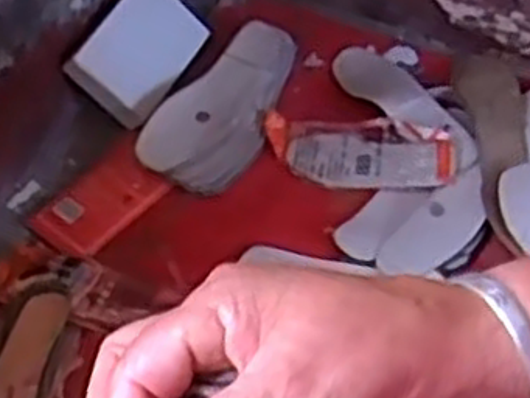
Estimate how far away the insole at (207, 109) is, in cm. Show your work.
Edges: (151, 171), (288, 33)
True size ≈ 21.7 cm
Apparent size = √((288 − 151)² + (171 − 33)²) = 194 px
Focal length ≈ 1020 px
Distance from the camera = focal length × true size / apparent size = 1020 × 21.7 / 194 = 114.1 cm
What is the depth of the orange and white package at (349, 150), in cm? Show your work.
Edges: (267, 142), (458, 156)
True size ≈ 20.8 cm
Apparent size = √((458 − 267)² + (156 − 142)²) = 192 px
Distance from the camera = focal length × true size / apparent size = 1020 × 20.8 / 192 = 110.5 cm
